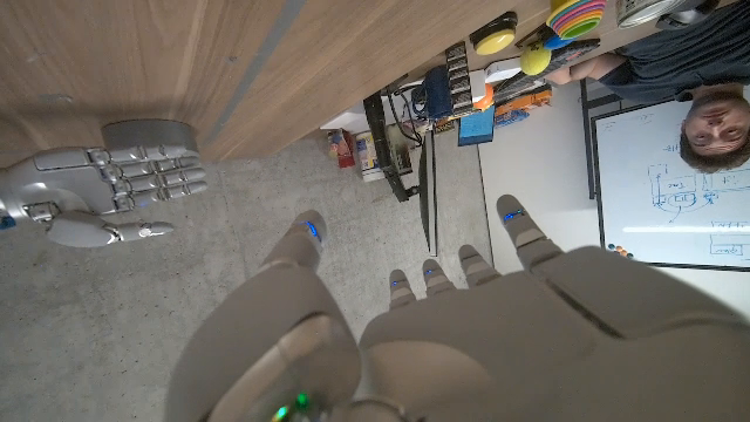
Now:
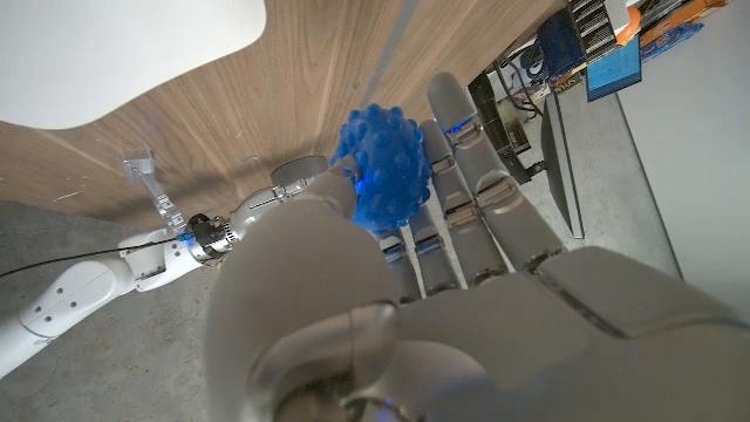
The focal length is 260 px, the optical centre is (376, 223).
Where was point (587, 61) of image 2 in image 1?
[456, 114]
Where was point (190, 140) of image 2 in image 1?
out of view
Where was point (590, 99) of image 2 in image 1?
[459, 144]
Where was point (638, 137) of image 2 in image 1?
[485, 183]
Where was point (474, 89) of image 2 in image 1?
[367, 106]
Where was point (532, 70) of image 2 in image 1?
[417, 107]
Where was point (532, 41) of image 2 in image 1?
[420, 82]
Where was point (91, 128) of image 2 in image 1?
out of view
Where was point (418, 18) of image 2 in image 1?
[309, 15]
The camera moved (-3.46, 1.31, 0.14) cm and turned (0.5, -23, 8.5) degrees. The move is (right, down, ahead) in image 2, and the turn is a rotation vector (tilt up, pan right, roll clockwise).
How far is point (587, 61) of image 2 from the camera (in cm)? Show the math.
Match in image 1: (456, 114)
Lens distortion: small, but non-square pixels can throw off triangulation
Estimated depth ≈ 48.2 cm
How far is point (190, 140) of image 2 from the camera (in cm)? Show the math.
Match in image 1: out of view, so can't triangulate
Estimated depth ≈ 33.9 cm
